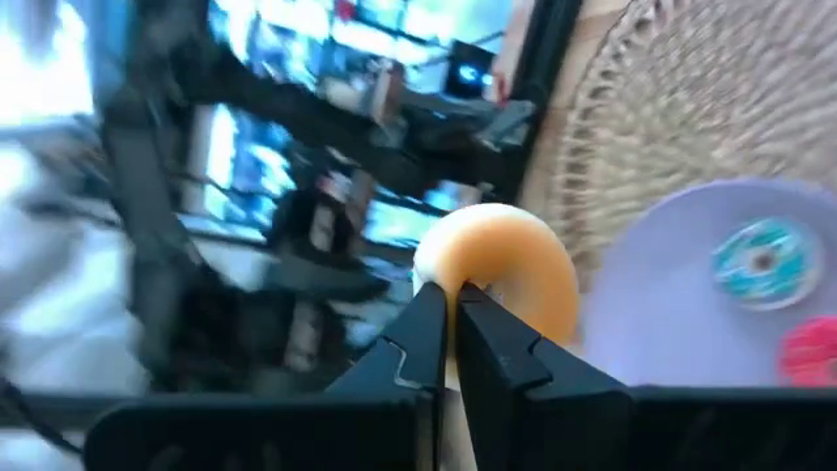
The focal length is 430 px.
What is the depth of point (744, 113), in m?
0.268
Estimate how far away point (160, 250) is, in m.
0.310
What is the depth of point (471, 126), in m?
0.504
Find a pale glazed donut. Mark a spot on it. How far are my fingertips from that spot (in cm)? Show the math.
Where the fingertips would meet: pixel (457, 305), depth ≈ 10.9 cm
Pale glazed donut: pixel (489, 244), depth ≈ 11.1 cm
Forward = object depth − fingertip depth = 11.1 − 10.9 = 0.2 cm
Right of the fingertips ≈ 0.8 cm
Down from the fingertips ≈ -1.6 cm
Distance = √(forward² + right² + down²) = √(0.2² + 0.8² + (-1.6)²) = 1.8 cm
